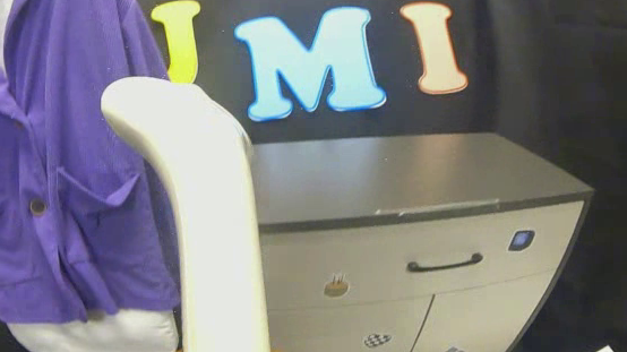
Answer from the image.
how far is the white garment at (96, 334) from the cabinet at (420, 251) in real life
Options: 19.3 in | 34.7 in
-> 19.3 in
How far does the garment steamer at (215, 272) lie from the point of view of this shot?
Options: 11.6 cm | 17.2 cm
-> 11.6 cm
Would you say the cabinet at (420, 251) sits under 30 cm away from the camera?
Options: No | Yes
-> No
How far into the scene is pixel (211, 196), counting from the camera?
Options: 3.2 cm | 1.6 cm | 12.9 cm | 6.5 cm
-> 12.9 cm
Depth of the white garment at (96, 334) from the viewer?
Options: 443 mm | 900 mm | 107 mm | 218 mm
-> 443 mm
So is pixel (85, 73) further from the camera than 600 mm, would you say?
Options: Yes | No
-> No
